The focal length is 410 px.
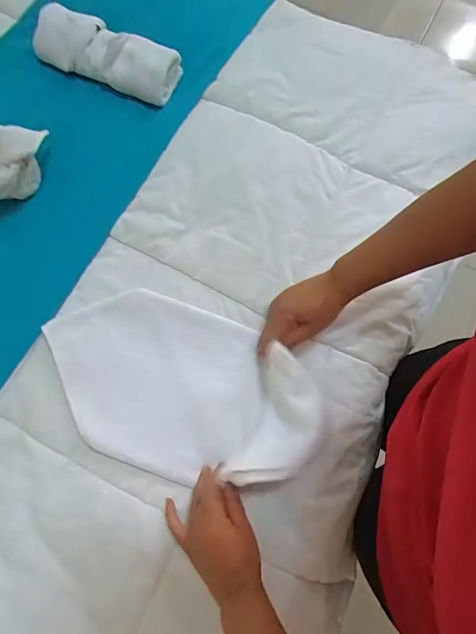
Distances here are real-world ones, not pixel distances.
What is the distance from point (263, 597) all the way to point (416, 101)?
0.715 meters

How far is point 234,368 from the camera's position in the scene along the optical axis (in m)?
0.548

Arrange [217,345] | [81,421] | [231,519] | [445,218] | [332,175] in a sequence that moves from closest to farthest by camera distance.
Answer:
[445,218] < [231,519] < [81,421] < [217,345] < [332,175]

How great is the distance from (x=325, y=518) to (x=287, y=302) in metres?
0.272

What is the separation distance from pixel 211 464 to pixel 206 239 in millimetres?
308

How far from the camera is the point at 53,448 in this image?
514 mm

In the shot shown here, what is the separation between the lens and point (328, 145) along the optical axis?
629 millimetres

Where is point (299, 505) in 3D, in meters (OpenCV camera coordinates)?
(0.076, 0.232, 0.501)

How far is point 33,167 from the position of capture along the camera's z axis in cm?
58.7

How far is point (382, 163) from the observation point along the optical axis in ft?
2.045

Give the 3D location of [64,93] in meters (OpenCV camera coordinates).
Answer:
(-0.303, -0.391, 0.712)

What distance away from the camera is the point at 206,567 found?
1.445 feet

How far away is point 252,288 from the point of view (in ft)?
1.930

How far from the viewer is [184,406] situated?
531 mm

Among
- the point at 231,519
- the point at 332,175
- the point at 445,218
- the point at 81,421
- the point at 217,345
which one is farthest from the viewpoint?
the point at 332,175

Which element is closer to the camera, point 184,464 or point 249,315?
point 184,464

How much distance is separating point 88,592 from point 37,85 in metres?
0.776

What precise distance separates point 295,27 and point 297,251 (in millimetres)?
411

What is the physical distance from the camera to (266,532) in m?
0.485

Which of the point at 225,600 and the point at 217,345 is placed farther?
the point at 217,345

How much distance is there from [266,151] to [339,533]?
54.0 centimetres

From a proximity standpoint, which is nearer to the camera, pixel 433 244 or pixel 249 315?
pixel 433 244

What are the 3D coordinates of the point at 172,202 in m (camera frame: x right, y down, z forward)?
(-0.097, -0.170, 0.603)
